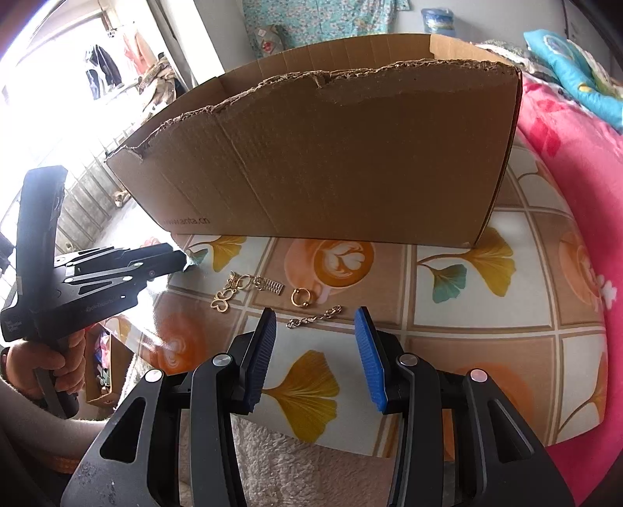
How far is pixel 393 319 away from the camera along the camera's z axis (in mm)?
122

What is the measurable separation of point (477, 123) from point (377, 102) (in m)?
0.042

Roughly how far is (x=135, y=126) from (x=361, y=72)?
204.3 centimetres

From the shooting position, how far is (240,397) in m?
0.068

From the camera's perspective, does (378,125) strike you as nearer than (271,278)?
Yes

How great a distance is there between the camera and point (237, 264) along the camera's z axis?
175 mm

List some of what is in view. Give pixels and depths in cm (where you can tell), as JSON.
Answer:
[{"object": "gold butterfly charm", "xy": [228, 296], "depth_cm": 16.0}, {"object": "gold ring", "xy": [300, 297]}, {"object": "pink flowery blanket", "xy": [576, 164]}, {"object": "short gold chain", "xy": [308, 320]}]

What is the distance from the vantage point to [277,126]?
9.7cm

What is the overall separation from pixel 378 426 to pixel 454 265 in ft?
0.332

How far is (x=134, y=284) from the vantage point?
0.124m

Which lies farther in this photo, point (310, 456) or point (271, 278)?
point (271, 278)

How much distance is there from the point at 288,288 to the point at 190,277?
0.305 feet

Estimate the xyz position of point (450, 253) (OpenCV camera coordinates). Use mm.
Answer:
(83, -2, 135)

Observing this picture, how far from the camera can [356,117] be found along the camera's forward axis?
0.085m

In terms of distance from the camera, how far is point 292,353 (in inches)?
4.92

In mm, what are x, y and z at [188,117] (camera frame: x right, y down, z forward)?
(-68, -72, 96)

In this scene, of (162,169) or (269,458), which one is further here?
(162,169)

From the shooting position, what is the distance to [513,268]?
11.4cm
